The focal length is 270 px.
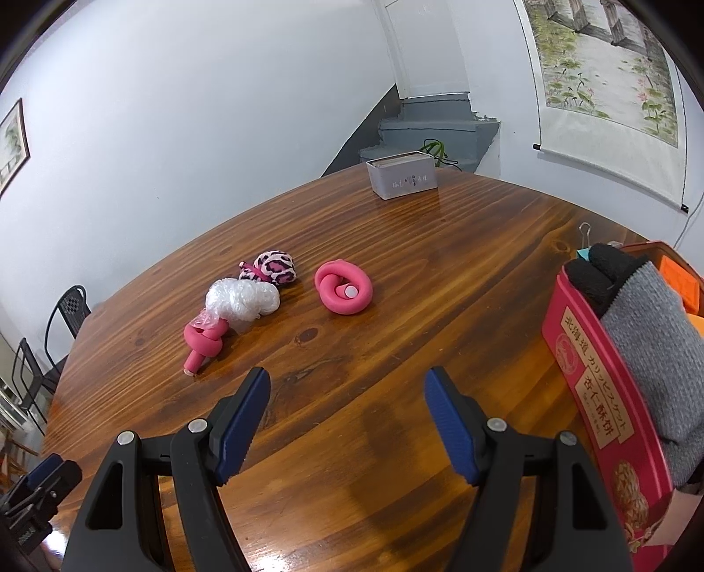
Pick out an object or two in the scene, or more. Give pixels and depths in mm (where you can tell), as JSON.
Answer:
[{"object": "binder clip", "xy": [584, 230]}, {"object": "pink leopard-print pouch", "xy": [275, 267], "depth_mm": 284}, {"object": "small grey box", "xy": [403, 175], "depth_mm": 411}, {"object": "wooden table", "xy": [440, 273], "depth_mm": 252}, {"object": "red tin box", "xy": [607, 396]}, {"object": "coiled pink foam roller", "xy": [344, 286], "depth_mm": 241}]

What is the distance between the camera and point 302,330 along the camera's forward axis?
24.1cm

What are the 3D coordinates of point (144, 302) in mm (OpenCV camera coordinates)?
(-376, 6, 403)

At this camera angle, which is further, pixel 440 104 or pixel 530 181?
pixel 440 104

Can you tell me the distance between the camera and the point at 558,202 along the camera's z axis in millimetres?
307

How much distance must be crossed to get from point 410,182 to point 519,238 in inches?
8.74

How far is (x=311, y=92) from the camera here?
1403 millimetres

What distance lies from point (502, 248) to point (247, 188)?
1711mm

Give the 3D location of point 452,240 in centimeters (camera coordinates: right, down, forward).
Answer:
(12.3, -6.8, 29.0)

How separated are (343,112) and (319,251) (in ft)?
5.69

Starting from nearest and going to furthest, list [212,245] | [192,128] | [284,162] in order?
1. [212,245]
2. [192,128]
3. [284,162]

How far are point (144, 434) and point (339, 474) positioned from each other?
7.83 inches

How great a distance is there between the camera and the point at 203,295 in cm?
35.0

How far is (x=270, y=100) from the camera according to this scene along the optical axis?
1.33 meters

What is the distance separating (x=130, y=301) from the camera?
43.4 cm

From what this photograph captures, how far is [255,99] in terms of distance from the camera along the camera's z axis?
1292 mm

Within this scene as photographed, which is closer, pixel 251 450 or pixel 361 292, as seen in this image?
pixel 251 450

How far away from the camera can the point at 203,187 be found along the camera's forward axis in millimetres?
1461
